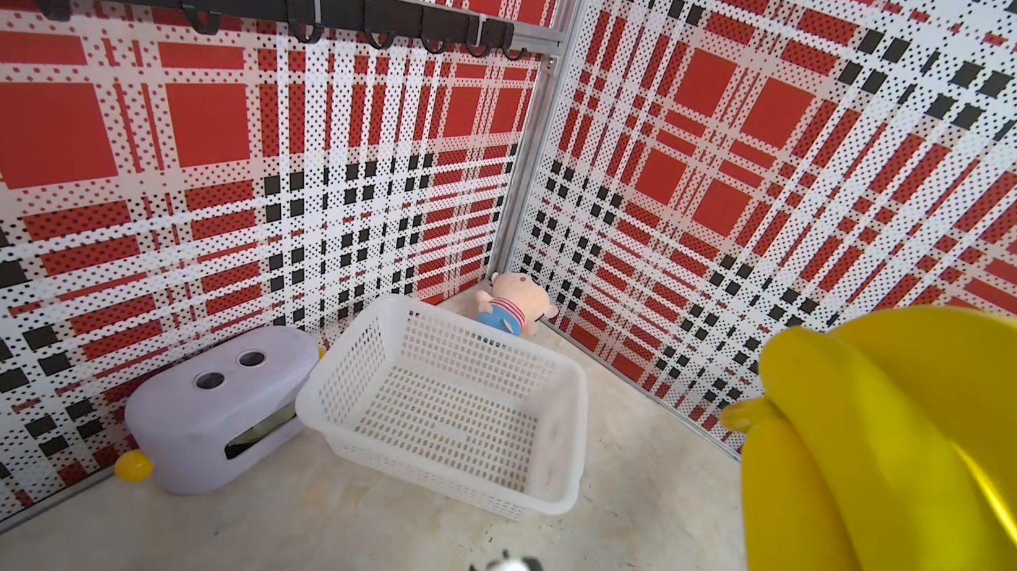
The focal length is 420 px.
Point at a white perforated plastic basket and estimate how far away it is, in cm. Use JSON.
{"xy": [436, 398], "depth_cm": 67.2}
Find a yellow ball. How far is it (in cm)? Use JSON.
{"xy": [135, 468], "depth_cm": 42.5}
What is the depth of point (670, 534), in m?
0.622
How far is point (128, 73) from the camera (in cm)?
32.9
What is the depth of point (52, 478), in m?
0.461
